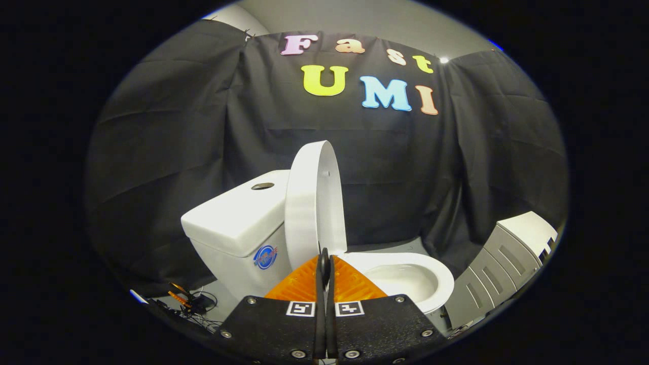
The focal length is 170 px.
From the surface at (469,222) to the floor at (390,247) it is 64.8 centimeters.
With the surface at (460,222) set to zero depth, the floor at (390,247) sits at 25.0 centimeters.
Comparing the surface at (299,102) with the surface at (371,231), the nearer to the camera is the surface at (299,102).
